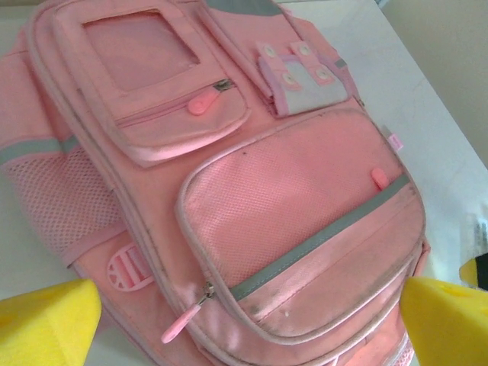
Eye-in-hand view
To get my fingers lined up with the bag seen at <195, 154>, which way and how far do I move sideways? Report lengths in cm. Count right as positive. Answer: -3.9
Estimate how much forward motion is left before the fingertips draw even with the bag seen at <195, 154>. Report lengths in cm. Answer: 14.3
